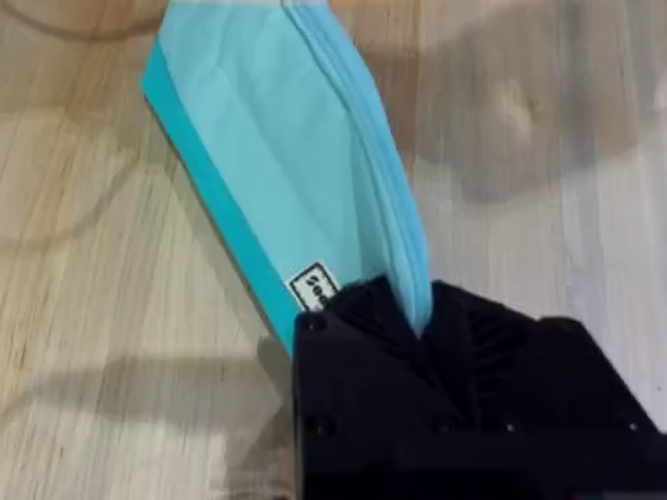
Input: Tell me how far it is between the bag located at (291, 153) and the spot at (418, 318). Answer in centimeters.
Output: Measured point to point, the bag located at (291, 153) and the spot at (418, 318) are 8.4cm apart.
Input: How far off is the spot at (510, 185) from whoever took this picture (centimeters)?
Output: The spot at (510, 185) sits 31.4cm from the camera.
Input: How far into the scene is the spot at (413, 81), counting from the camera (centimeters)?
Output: The depth of the spot at (413, 81) is 32.6cm.
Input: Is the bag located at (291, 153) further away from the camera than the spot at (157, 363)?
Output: No.
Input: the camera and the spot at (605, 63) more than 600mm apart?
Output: No.
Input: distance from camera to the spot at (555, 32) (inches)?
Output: In this image, the depth of the spot at (555, 32) is roughly 14.1in.
